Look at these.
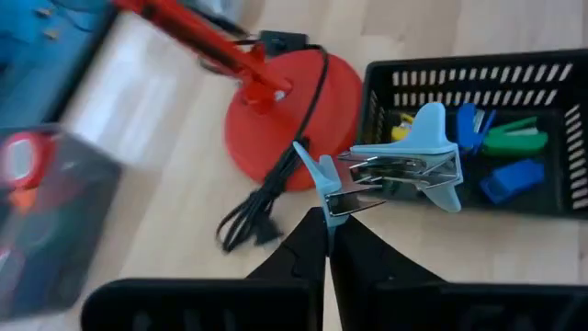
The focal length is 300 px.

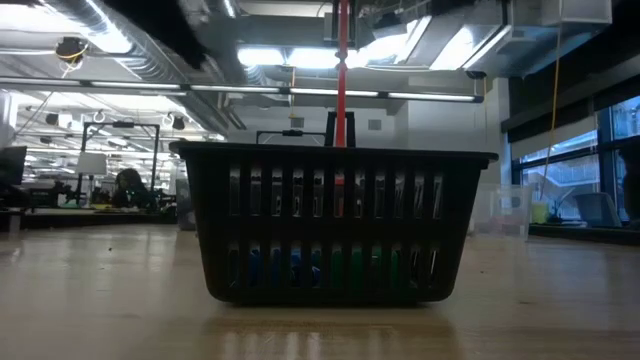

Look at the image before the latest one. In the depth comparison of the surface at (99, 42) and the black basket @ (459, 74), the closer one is the black basket @ (459, 74).
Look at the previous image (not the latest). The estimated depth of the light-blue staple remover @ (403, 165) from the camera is 10 cm.
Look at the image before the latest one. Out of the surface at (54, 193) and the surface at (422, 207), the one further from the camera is the surface at (54, 193).
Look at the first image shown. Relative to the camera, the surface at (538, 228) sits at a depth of 21 cm.
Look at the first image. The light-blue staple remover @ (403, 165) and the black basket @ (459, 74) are 18 cm apart.
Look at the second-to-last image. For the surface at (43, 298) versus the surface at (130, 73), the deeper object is the surface at (130, 73).
